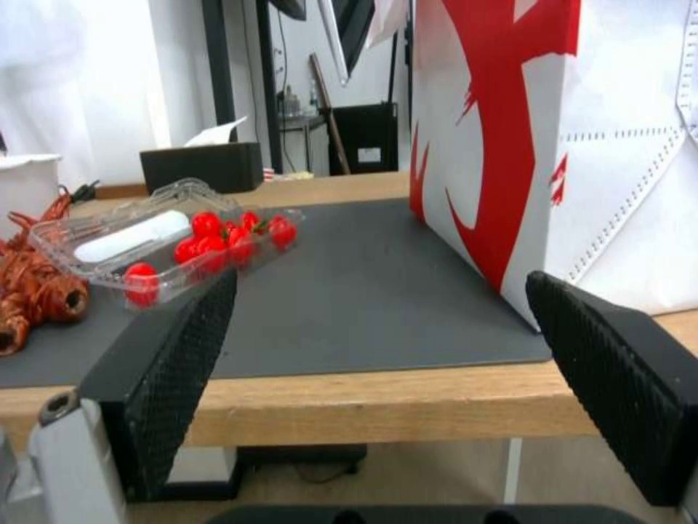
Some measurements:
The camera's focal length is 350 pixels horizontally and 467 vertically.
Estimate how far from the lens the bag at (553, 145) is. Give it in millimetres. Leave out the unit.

209

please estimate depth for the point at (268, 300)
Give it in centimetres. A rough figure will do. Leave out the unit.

32

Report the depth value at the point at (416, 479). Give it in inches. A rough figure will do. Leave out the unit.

43

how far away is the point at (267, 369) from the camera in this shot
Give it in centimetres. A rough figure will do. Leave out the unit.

24

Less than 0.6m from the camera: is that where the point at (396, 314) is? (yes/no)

yes

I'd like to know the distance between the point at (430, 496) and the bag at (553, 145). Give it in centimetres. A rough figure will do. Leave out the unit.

101

